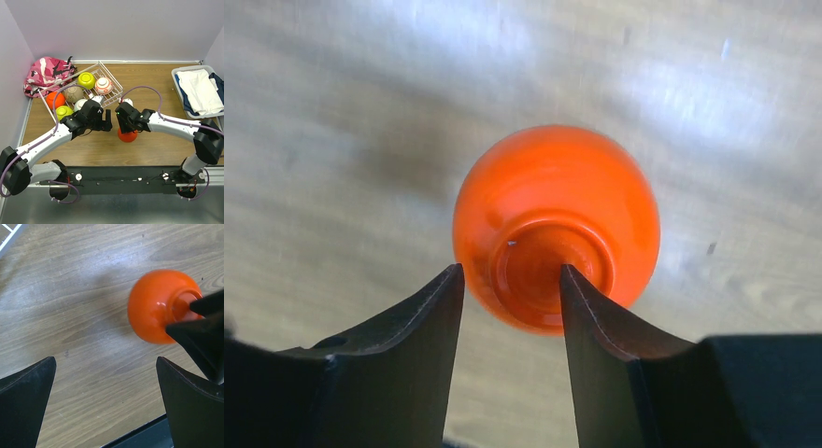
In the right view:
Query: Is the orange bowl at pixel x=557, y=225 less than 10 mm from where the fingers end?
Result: no
